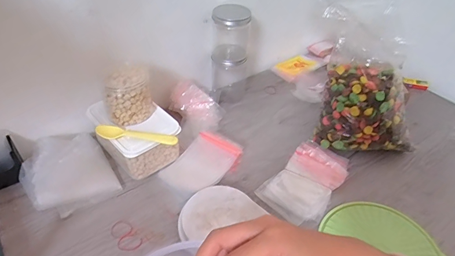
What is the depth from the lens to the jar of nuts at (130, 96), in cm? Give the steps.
Edge pixels: (130, 65), (130, 125)
True size across the line of sight ~ 12.3 cm
Size in pixels = 125 - 65 = 60 px
Focal length ~ 330 px
Distance = focal length * true size / size in pixels = 330 * 12.3 / 60 = 67.7 cm
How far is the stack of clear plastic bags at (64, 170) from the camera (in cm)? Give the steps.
Edge pixels: (25, 193), (104, 153)
True size across the line of sight ~ 17.7 cm
Size in pixels = sqrt((104 - 25)**2 + (193 - 153)**2) = 89 px
Distance = focal length * true size / size in pixels = 330 * 17.7 / 89 = 65.6 cm
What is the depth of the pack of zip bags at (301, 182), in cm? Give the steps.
Edge pixels: (331, 151), (279, 214)
True size across the line of sight ~ 16.8 cm
Size in pixels = sqrt((331 - 279)**2 + (214 - 151)**2) = 82 px
Distance = focal length * true size / size in pixels = 330 * 16.8 / 82 = 67.6 cm
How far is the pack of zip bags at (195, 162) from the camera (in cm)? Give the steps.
Edge pixels: (174, 189), (227, 139)
True size across the line of sight ~ 15.3 cm
Size in pixels = sqrt((227 - 174)**2 + (189 - 139)**2) = 73 px
Distance = focal length * true size / size in pixels = 330 * 15.3 / 73 = 69.2 cm
